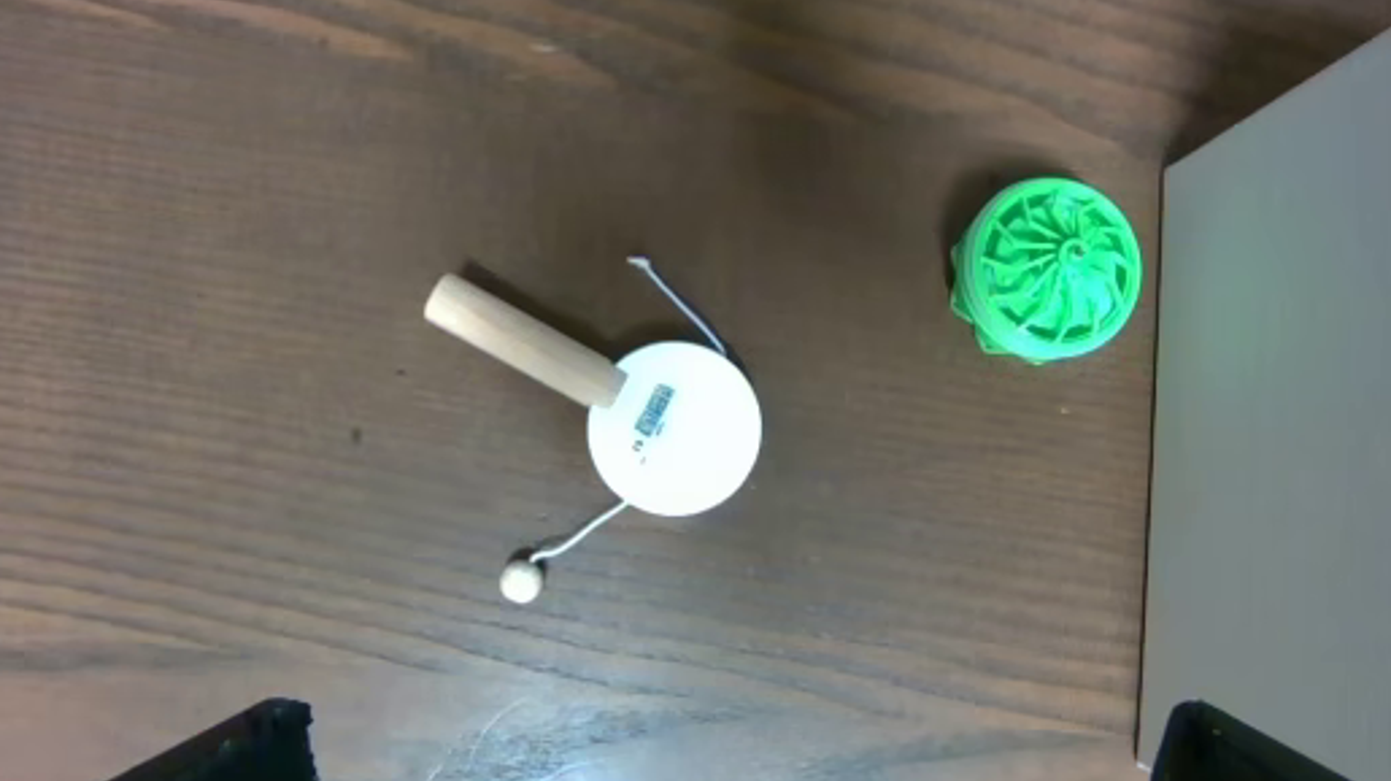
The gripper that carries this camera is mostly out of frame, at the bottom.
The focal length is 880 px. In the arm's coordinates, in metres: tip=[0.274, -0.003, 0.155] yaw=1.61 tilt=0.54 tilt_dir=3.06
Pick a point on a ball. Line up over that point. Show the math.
Ball: at (519, 576)
Spot straight below the gripper: (676, 595)
Gap right in the picture ≈ -0.045 m
Gap up in the picture ≈ 0.005 m
Picture right, in the arm's axes = (cos(yaw), sin(yaw)) = (cos(1.61), sin(1.61)) = (-0.039, 0.999)
Picture up, in the arm's axes = (-sin(yaw), cos(yaw)) = (-0.999, -0.039)
Move = gap right * picture right + gap up * picture up = -0.045 * (-0.039, 0.999) + 0.005 * (-0.999, -0.039) = (-0.003, -0.045) m
New position = tip + move = (0.274, -0.003) + (-0.003, -0.045) = (0.271, -0.048) m
Distance to move = sqrt((-0.003)^2 + (-0.045)^2) = 0.045 m
Lined up before moving (within 0.02 m)? 0.045 >= 0.02, so no
